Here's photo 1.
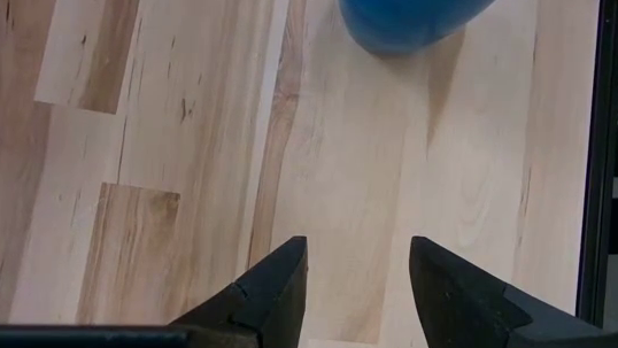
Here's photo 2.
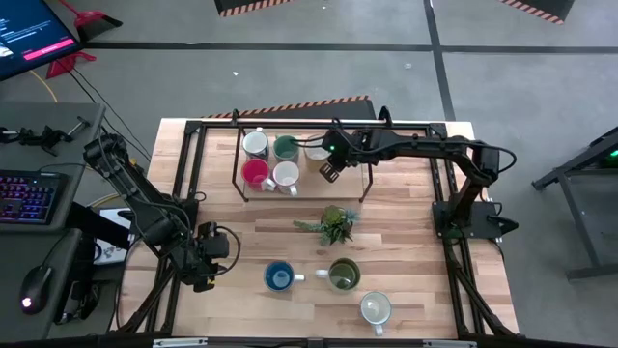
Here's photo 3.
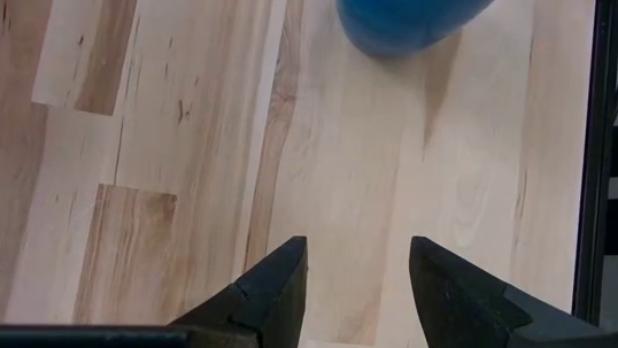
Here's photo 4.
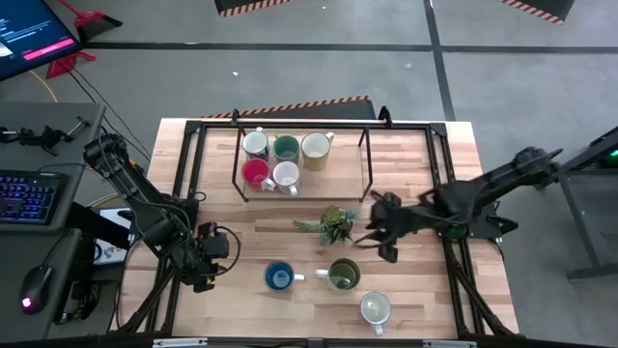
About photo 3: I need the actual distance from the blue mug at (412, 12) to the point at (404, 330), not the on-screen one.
7.2in
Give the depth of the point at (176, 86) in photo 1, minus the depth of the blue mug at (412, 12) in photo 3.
2.3in
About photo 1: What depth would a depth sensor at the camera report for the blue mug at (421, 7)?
6.5in
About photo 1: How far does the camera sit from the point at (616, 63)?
10.3in
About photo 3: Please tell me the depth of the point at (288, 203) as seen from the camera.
9.0in
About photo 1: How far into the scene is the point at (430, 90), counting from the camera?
9.7in
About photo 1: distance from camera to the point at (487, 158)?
9.7in
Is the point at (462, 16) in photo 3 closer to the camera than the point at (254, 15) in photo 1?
Yes
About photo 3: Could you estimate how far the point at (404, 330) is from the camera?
9.0in
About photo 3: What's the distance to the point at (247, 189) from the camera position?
9.0in
